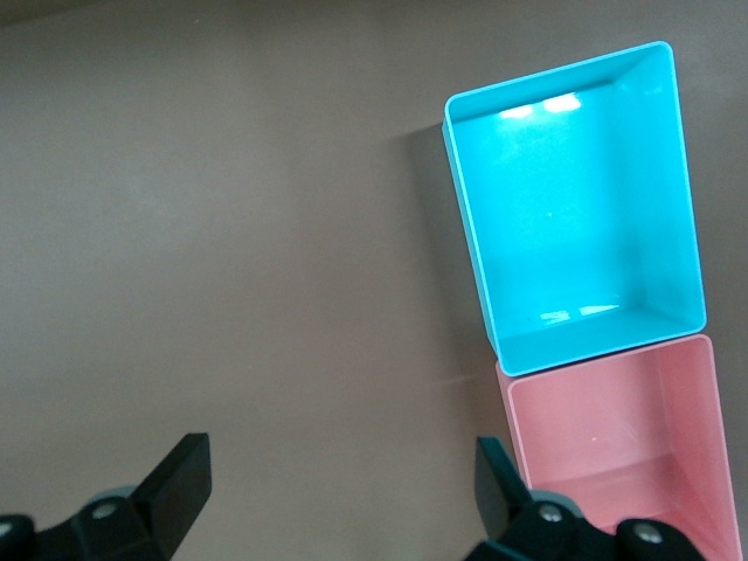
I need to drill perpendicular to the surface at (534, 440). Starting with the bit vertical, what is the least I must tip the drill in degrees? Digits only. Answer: 0
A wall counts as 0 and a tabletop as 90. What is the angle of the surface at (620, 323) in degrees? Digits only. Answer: 5
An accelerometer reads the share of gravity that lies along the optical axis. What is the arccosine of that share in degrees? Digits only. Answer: 10
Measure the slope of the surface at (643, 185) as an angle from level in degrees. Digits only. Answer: 84
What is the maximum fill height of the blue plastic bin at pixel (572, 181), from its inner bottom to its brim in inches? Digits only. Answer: 3.8
